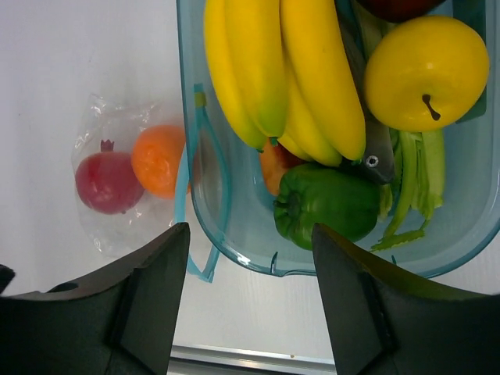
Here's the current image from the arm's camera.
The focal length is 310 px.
Split the photo with one vertical cut so the green pepper at 341,201 and the yellow fruit at 426,74 land in different parts: is the green pepper at 341,201 in the right or left part?
Options: right | left
-> left
Which answer, left or right, is the mistaken side of the gripper where the green pepper at 341,201 sits in the camera view?
Options: left | right
-> left
Sorting items by how far they are from the camera, closest first, does the yellow fruit at 426,74 come after the orange fruit at 157,151?
Options: no | yes
-> no
To shove the orange fruit at 157,151 toward the middle of the image, which side of it do you press on, left or right?
Options: right | left
-> left
To move the view from the orange fruit at 157,151 over to the yellow fruit at 426,74, should the camera pan left or right?
Options: left | right
-> right
If a loop walks image rows from top to bottom, which of the green pepper at 341,201 or the yellow fruit at 426,74 does it hit first?
Options: the green pepper | the yellow fruit
-> the yellow fruit
